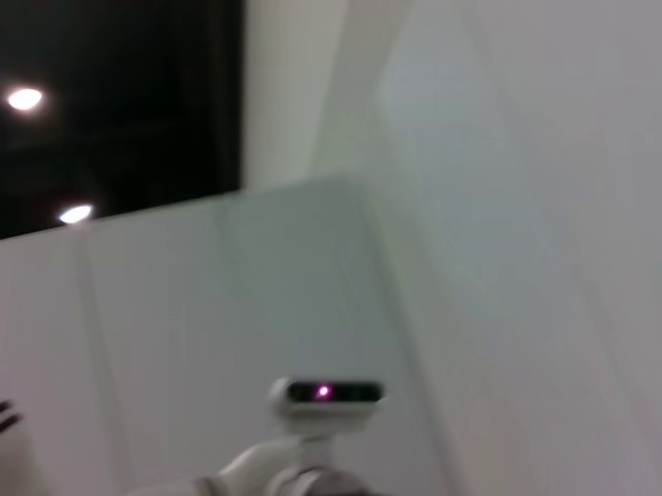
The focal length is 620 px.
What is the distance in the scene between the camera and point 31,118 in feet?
14.416

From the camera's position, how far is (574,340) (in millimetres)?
813

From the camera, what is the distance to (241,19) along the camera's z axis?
2.873 meters

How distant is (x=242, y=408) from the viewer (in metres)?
1.495

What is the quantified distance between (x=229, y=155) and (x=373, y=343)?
9.475 ft

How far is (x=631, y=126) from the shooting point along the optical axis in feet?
2.063

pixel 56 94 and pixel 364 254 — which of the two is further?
pixel 56 94

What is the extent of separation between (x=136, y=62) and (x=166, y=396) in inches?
137.43

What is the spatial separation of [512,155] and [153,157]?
4398 millimetres

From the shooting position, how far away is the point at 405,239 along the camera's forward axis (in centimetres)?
146.3

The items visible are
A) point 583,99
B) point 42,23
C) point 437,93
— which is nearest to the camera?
point 583,99

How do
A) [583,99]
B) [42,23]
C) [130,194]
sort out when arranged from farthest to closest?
[130,194], [42,23], [583,99]

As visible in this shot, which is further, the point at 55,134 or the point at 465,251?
the point at 55,134

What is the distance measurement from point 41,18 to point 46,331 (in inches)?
123.29

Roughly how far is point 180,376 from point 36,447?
1.202ft

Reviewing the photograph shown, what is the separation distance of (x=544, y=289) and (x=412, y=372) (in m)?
0.686

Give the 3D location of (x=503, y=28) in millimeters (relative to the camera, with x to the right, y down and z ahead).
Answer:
(211, -285, 807)

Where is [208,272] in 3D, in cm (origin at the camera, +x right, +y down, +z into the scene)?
(-33.3, 5.5, 161.3)

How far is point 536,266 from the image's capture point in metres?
0.860

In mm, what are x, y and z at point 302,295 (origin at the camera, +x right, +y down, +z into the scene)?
(-89, 111, 1575)

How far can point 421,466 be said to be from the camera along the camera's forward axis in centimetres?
141.8

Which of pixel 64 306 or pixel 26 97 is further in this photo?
pixel 26 97

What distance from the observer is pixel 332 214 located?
5.379 feet
